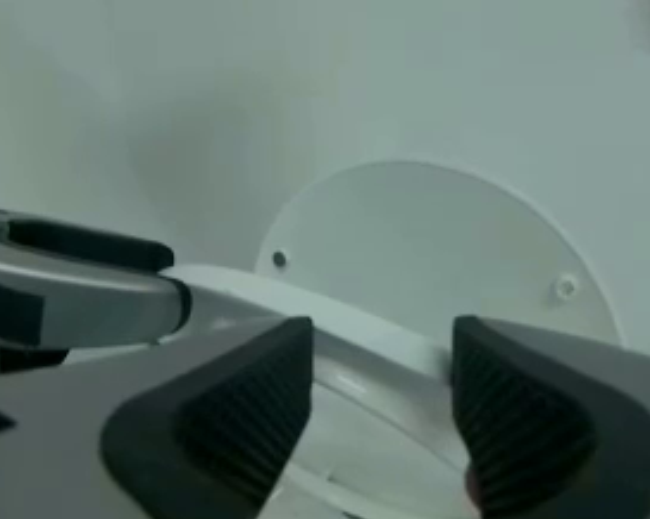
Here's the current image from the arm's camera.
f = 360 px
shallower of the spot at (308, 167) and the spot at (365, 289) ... spot at (365, 289)
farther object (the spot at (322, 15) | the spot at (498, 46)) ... spot at (322, 15)
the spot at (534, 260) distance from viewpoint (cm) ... 22.9
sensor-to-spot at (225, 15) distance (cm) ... 51.0
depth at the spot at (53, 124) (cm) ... 59.2
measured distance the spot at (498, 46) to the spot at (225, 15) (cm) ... 45.2
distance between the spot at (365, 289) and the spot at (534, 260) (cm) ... 14.4
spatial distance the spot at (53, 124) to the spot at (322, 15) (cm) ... 55.3
